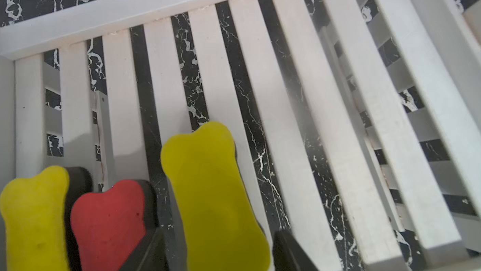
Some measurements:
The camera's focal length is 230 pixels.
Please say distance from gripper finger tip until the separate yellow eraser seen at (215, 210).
1.5 centimetres.
